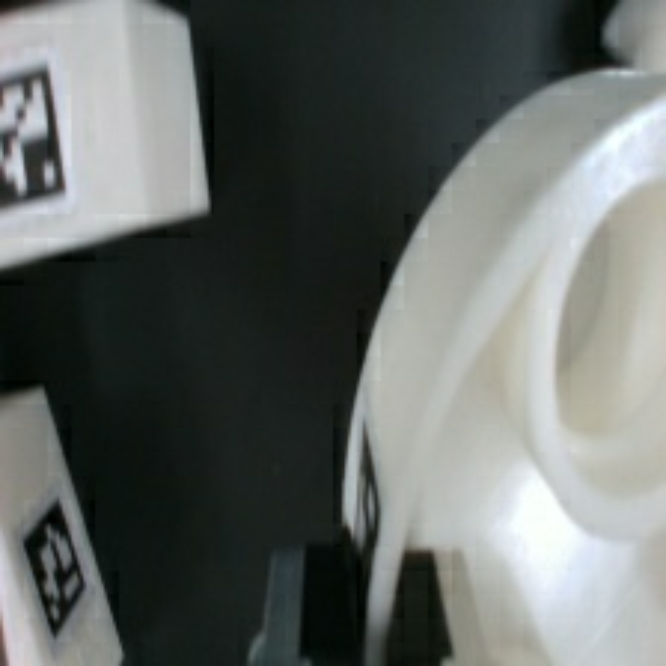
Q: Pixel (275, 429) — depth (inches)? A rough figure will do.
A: Looks like 7 in.
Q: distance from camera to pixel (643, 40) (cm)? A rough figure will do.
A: About 16 cm.
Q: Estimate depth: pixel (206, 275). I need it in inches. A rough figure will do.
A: I'd estimate 6 in.
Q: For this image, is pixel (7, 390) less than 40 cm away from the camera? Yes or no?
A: Yes
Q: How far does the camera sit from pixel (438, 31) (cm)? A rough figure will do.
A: Somewhere near 16 cm.
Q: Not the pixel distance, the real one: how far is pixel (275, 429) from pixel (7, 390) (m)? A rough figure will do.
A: Looks like 0.09 m.
